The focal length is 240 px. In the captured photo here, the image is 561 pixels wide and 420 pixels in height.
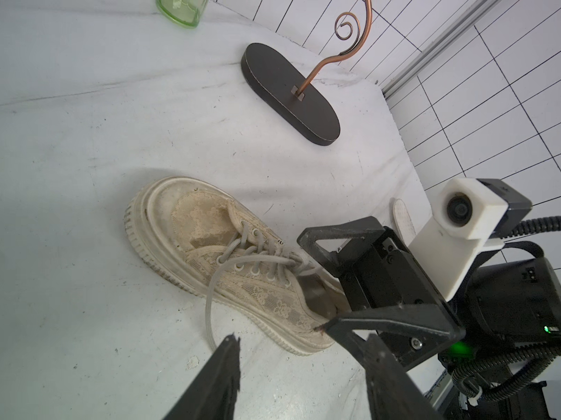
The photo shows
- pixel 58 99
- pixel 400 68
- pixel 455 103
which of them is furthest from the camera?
pixel 400 68

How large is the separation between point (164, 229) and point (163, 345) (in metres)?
0.096

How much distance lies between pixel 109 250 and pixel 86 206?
0.137 feet

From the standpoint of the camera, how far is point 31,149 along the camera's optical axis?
0.697 feet

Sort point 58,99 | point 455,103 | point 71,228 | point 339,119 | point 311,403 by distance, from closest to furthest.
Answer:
point 71,228, point 58,99, point 311,403, point 339,119, point 455,103

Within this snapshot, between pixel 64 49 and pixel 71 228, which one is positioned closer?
pixel 71 228

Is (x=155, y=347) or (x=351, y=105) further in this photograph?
(x=351, y=105)

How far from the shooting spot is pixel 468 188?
14.1 cm

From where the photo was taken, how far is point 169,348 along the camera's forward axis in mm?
213

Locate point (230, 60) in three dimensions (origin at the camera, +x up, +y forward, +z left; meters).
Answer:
(0.234, 0.398, 0.081)

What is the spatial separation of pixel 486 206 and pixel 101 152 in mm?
317

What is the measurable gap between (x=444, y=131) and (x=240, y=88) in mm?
622

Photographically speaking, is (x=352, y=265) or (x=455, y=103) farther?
(x=455, y=103)

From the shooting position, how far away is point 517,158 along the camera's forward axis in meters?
0.547

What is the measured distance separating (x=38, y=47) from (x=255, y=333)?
345 millimetres

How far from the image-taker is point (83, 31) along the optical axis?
0.277 metres

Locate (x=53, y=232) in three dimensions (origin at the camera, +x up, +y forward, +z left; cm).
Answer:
(-1.7, 20.0, 18.1)

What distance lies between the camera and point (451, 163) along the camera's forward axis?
0.662m

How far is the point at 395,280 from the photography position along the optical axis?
0.185 m

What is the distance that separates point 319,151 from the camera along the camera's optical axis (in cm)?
44.7

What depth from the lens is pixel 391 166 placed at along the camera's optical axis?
0.601 meters

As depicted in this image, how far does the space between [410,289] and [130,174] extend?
0.902 ft

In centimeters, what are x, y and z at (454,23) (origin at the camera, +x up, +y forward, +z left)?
(49.2, 63.3, -48.8)
